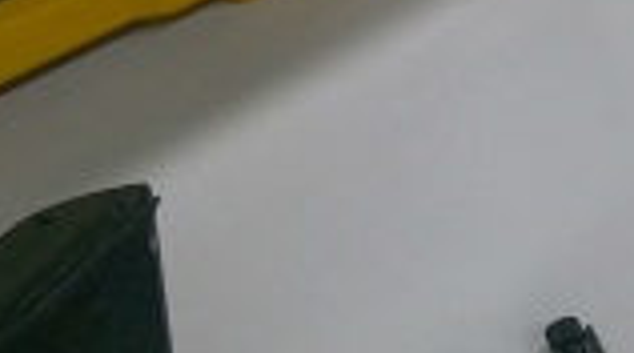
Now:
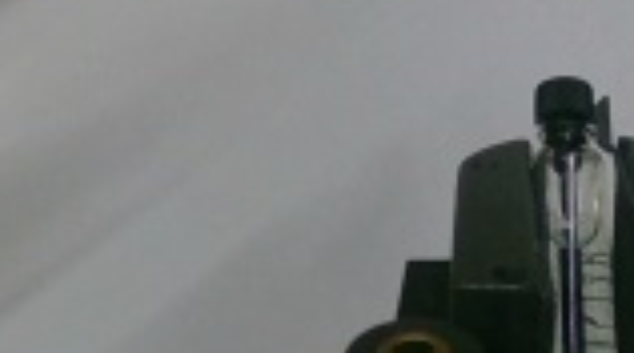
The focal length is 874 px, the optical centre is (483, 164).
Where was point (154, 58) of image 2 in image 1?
hidden
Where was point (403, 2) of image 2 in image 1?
[362, 278]
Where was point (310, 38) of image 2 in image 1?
[275, 313]
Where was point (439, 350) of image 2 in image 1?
on the gripper
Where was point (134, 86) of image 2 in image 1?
out of view
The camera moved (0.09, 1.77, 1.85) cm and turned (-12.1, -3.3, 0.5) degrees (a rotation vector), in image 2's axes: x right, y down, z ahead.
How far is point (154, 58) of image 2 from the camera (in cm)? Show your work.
Same point in image 1: hidden, so can't triangulate
Depth: about 17.4 cm
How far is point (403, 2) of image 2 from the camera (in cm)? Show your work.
Same point in image 1: (362, 278)
Lens distortion: small
Corrected for the turn = (362, 278) rotated by (12.1, 3.3, -0.5) degrees = (414, 93)
Shift in y = 93 - 2 = 91 px
Pixels from centre = 93 - 164 = -71 px
Depth = (focal length * move down - pixels from centre * move ahead) / shift = (874 * 1.77 - (-71) * 1.85) / 91 = (1546.98 - (-131.35)) / 91 = 1678.33 / 91 = 18.4 cm
